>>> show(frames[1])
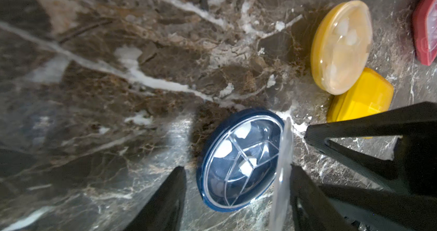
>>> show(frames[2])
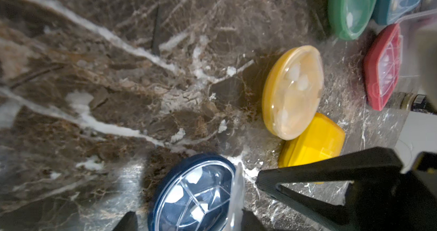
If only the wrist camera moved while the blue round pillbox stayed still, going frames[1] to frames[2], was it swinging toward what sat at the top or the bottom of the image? the top
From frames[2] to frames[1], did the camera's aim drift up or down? down
